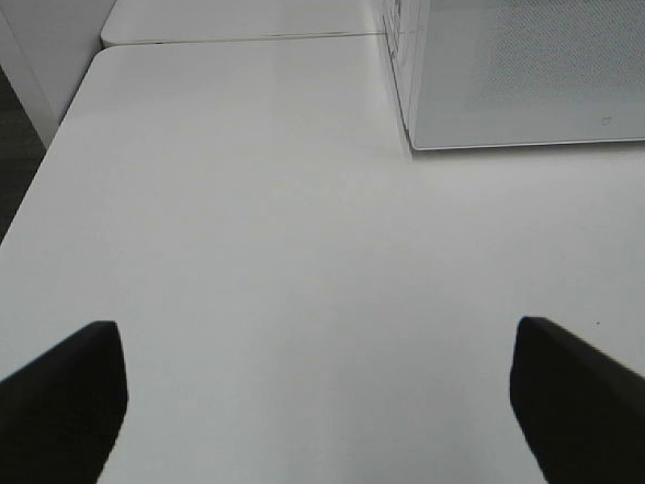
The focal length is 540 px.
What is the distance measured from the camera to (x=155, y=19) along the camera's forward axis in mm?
706

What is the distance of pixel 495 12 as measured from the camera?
1.290 ft

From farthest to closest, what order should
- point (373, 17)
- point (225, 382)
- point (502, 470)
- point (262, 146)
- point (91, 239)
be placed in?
point (373, 17)
point (262, 146)
point (91, 239)
point (225, 382)
point (502, 470)

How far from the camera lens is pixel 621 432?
0.085 meters

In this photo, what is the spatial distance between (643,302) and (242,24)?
547mm

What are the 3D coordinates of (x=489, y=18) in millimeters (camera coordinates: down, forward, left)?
(-165, 397, -124)

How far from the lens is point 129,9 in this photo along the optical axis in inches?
28.56

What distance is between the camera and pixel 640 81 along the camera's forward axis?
44.0 cm

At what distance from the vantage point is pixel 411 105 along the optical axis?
0.476 m

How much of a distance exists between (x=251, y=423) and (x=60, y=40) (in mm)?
474

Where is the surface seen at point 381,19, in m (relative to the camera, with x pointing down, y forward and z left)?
(-0.281, 0.674, -0.074)

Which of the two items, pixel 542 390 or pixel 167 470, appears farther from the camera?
pixel 167 470

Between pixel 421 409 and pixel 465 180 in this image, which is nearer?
pixel 421 409

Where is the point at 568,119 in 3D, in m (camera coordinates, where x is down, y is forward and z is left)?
(-0.107, 0.470, -0.213)

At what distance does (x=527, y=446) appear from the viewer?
338 mm

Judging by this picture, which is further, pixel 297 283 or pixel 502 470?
pixel 297 283

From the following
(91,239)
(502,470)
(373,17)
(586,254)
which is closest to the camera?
(502,470)

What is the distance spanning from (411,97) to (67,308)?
33.0 cm

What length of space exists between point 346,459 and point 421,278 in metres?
0.147

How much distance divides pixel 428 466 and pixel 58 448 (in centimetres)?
28.0

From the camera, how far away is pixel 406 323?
0.396 meters

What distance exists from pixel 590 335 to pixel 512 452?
0.105 m

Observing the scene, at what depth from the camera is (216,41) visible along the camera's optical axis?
664 millimetres
